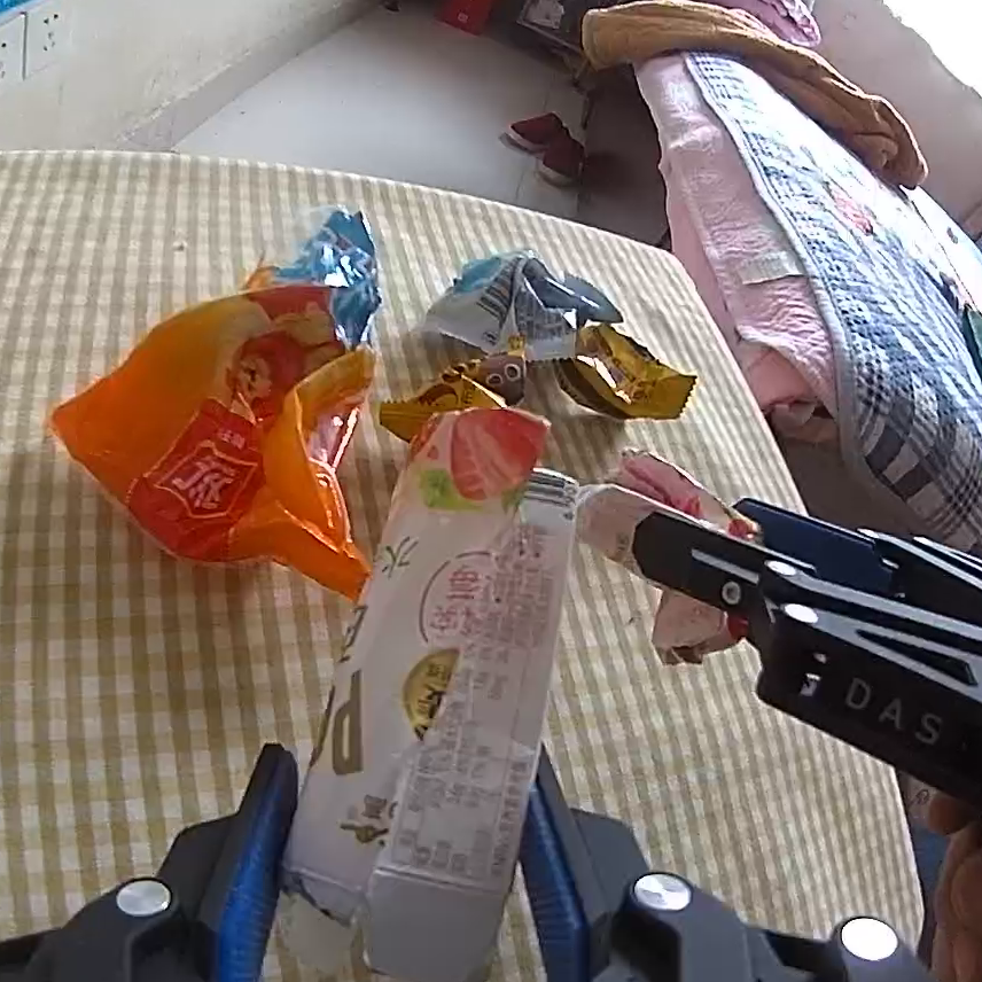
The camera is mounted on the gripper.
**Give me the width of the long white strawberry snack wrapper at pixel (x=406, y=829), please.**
about 1.3 inches

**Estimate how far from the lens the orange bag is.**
about 7.9 inches

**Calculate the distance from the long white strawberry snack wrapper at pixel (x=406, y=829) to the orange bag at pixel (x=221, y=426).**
about 5.7 inches

